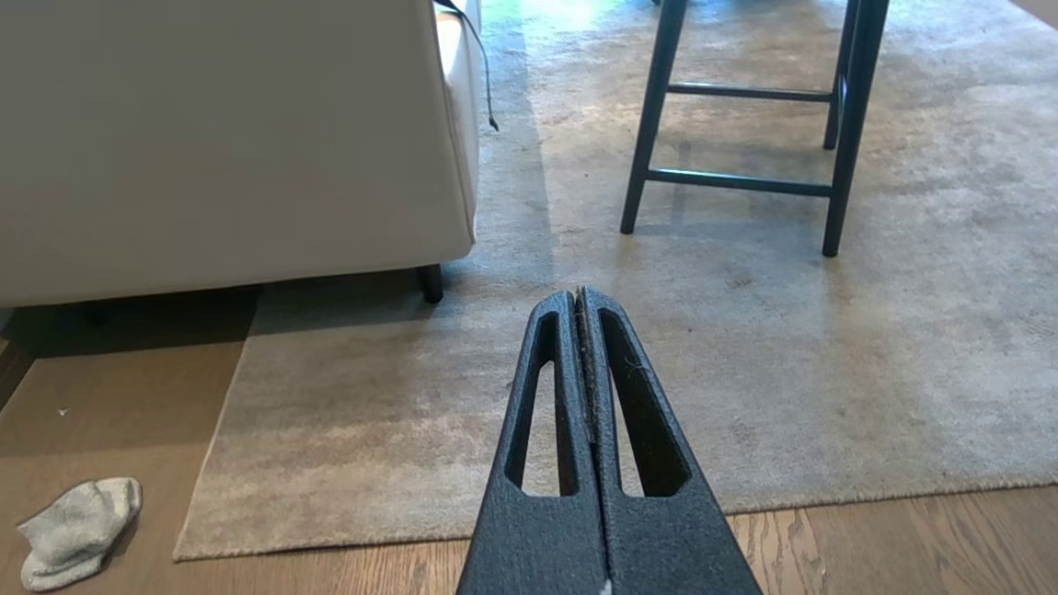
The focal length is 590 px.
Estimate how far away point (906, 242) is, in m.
1.081
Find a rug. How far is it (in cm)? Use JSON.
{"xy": [765, 368], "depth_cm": 92.2}
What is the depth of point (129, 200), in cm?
81.0
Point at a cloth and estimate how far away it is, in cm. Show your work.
Location: (78, 532)
Edge pixels: (56, 499), (103, 565)
Span in the image = sqrt((103 - 56)^2 + (565 - 499)^2) = 81 px
True span: about 11.0 cm
Distance = focal length * true span / span in the image = 590 * 11.0 / 81 = 80.1 cm
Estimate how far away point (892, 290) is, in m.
1.007
